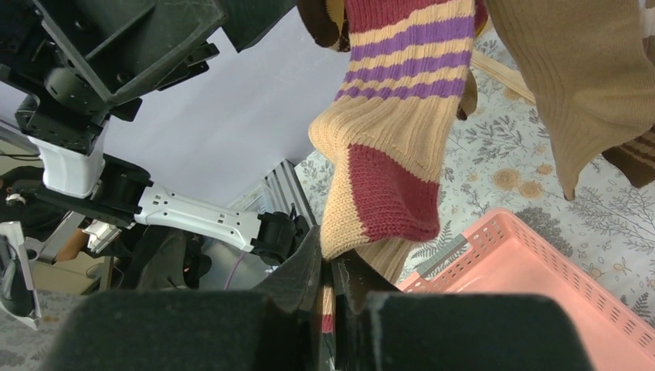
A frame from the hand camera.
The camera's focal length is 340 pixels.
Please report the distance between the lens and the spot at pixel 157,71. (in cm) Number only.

17.2

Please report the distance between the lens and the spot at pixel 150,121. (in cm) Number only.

71.8

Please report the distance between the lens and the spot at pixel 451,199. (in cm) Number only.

57.5

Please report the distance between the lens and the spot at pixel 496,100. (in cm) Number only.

61.5

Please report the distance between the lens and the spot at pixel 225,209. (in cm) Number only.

57.3

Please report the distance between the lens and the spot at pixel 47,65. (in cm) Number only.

25.7

